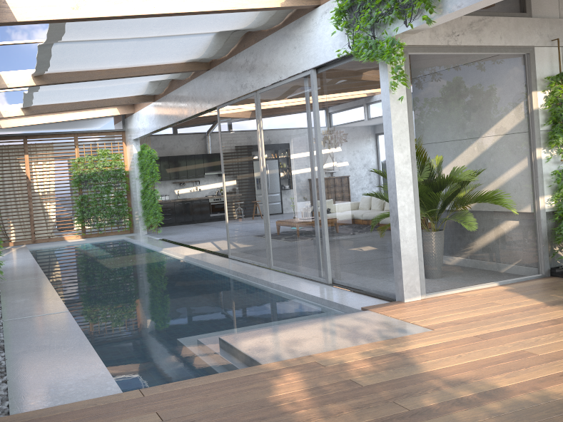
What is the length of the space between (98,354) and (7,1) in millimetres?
3578

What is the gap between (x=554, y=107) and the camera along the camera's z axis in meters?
7.32

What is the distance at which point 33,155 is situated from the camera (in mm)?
17684

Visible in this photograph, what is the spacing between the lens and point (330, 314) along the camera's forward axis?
21.9 feet

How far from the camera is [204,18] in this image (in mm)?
7856

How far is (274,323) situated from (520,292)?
8.45 feet

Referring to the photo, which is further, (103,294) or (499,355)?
(103,294)

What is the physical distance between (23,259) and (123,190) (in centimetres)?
552

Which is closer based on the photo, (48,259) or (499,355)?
(499,355)

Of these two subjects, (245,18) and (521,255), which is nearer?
(521,255)

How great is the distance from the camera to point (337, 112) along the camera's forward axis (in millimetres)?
7653

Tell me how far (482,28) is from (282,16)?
8.71 feet

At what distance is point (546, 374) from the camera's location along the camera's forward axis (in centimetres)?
420

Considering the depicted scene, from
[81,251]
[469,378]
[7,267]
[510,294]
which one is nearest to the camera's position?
[469,378]

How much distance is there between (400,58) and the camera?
5947 millimetres

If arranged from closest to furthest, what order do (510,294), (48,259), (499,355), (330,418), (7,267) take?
(330,418)
(499,355)
(510,294)
(7,267)
(48,259)

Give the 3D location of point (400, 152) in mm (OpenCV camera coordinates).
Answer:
(1224, -608, 6566)

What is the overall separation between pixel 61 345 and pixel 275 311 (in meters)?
2.29

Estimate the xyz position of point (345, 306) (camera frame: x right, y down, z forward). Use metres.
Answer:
(0.67, 1.02, 6.82)

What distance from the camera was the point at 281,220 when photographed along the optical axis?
9202 millimetres

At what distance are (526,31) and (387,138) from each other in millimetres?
2212

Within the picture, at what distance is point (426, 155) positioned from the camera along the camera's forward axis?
22.2 feet

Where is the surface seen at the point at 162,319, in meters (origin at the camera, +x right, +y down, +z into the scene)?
(-1.32, 1.20, 6.99)
